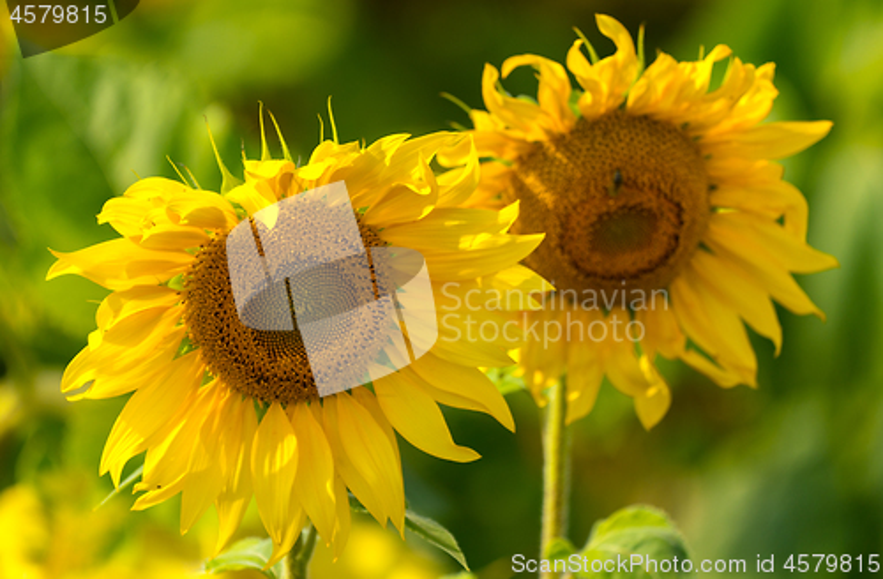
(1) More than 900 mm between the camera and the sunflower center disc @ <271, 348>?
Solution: Nope.
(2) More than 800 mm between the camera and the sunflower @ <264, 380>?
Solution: Nope.
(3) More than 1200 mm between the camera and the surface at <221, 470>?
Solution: Nope.
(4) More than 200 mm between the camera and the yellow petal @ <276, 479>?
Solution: Yep.
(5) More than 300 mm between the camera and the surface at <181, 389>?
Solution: Yep.
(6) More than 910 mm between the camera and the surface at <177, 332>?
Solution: Nope.
